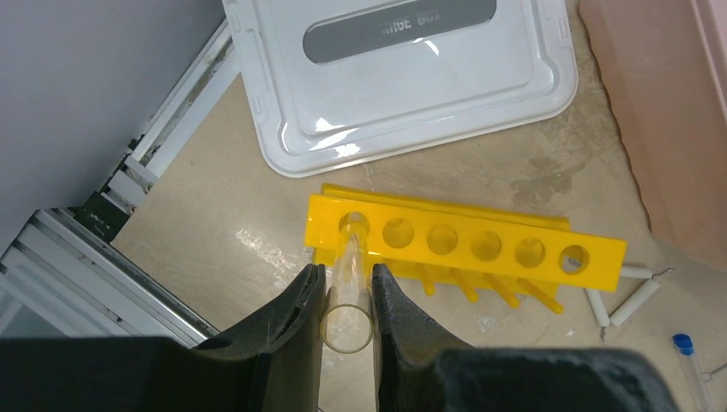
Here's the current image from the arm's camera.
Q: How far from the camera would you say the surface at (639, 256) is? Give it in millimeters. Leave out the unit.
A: 352
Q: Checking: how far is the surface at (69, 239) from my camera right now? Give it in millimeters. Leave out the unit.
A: 361
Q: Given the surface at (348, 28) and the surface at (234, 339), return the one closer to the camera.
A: surface at (234, 339)
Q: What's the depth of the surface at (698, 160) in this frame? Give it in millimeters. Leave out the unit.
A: 251
